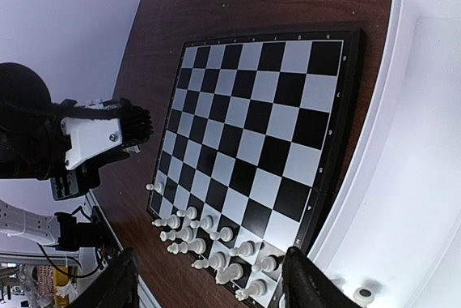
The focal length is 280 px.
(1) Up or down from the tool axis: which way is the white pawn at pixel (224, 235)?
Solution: Move down.
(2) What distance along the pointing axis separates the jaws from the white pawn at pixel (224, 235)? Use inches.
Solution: 5.4 inches ahead.
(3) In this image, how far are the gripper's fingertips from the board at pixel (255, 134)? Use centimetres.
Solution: I estimate 19.0 centimetres.
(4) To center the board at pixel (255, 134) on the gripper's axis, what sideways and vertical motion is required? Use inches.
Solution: The gripper should go 1.8 inches to the right and 1.6 inches down.
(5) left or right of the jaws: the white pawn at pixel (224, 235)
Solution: I'd say right.
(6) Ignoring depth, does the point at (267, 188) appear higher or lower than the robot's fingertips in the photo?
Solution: The point at (267, 188) is higher in the photo.
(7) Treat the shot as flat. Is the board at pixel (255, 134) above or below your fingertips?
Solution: The board at pixel (255, 134) appears above the fingertips in the shot.
